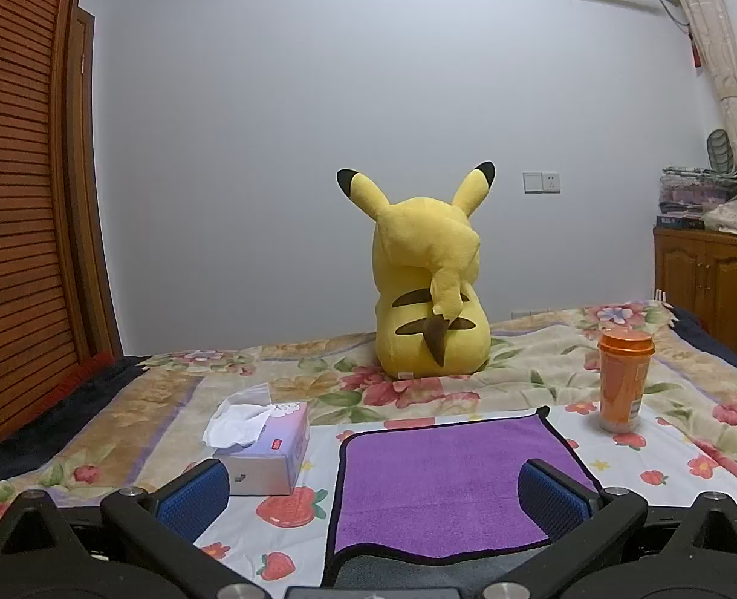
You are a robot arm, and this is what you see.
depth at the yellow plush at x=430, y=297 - 0.858 meters
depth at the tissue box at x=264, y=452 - 0.472 meters
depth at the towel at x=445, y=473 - 0.489 meters
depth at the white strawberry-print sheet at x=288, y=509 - 0.446 meters
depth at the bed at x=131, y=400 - 0.766 meters
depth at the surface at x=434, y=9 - 1.683 meters
